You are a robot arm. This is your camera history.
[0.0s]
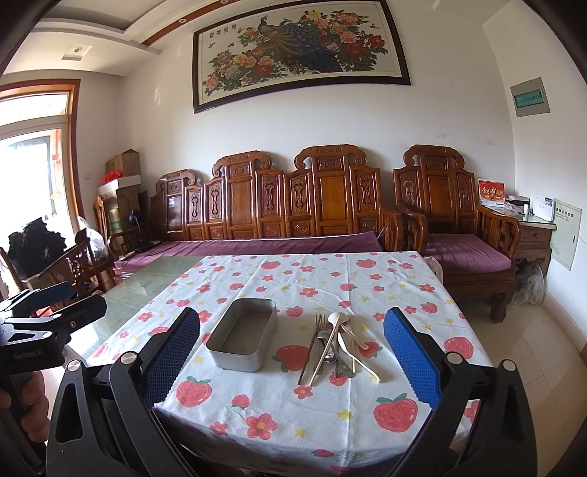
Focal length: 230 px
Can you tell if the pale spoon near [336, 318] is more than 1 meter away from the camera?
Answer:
nope
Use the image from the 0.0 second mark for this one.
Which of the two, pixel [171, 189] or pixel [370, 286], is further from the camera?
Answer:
pixel [171, 189]
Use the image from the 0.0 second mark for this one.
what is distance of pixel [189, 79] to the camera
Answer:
1.51 meters
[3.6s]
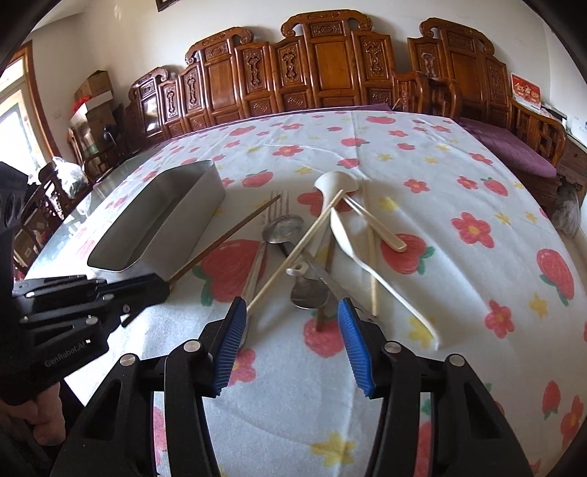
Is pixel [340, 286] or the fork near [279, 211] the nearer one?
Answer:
pixel [340, 286]
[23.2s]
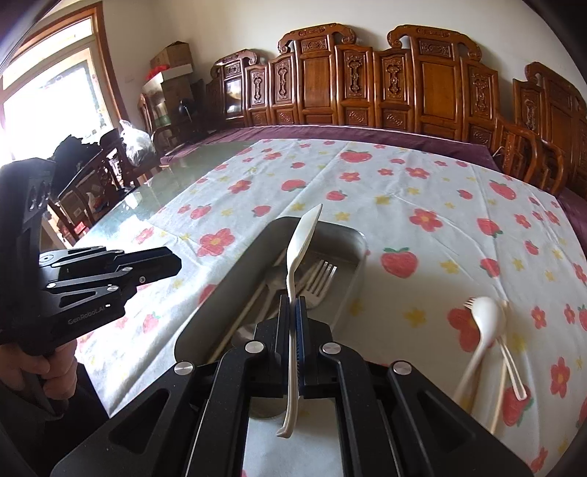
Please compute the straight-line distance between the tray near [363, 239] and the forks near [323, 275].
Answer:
0.06 meters
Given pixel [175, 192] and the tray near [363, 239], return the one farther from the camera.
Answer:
pixel [175, 192]
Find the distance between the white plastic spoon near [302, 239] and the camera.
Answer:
0.15 meters
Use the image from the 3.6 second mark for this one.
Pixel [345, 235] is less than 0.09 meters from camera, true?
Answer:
nope
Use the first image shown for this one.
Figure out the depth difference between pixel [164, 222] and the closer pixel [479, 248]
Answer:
0.91 meters
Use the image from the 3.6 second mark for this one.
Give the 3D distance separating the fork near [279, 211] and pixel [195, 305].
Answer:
0.14 meters
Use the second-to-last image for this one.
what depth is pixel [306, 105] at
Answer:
1.11 meters
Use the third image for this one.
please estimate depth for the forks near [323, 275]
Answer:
0.25 meters
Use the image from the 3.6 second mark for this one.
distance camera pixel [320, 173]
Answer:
0.31 meters
